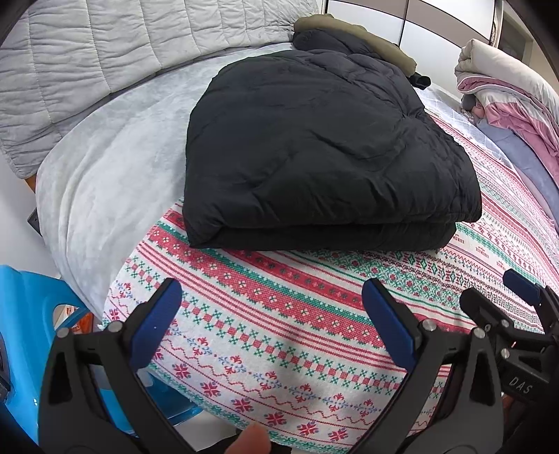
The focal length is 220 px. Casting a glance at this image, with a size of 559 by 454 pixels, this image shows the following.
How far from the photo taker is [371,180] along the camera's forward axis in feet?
0.477

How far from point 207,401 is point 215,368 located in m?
0.030

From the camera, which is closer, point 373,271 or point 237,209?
point 237,209

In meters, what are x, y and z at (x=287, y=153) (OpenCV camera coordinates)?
(0.011, -0.048, 0.147)

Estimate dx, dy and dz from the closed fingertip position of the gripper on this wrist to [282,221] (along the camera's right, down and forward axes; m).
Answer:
(0.008, -0.035, 0.024)

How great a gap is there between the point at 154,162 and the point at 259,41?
68.2cm

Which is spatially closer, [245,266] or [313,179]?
[313,179]

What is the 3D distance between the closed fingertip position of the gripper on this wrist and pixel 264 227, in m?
0.041

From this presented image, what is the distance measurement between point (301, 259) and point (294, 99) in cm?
14.2

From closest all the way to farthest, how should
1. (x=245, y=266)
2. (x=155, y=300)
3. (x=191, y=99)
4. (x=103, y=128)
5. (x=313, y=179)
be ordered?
(x=155, y=300), (x=313, y=179), (x=245, y=266), (x=103, y=128), (x=191, y=99)

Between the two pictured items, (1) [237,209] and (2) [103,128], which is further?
(2) [103,128]

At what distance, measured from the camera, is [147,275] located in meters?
0.162

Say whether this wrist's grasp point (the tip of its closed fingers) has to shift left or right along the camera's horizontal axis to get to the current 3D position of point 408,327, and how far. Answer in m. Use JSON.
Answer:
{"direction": "right", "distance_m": 0.052}

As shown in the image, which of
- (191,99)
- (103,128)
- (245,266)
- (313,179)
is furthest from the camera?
(191,99)

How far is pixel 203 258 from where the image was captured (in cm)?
17.8

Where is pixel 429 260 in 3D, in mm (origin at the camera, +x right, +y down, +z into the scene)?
(182, 44, 195)

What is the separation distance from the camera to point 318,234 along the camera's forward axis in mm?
176

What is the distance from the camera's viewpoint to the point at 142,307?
0.243 ft

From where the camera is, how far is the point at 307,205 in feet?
0.490

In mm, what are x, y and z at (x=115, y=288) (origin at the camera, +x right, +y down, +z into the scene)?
(-140, 60, 149)

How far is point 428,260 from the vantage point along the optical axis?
195 millimetres

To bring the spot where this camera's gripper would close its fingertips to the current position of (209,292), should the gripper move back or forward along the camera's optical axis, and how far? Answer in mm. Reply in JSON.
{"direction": "forward", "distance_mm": 32}

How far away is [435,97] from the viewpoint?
60.3cm

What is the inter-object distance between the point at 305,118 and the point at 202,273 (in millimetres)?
153

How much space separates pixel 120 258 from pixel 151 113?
0.916 feet

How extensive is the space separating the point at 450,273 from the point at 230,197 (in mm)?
260

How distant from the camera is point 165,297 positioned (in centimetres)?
8.7
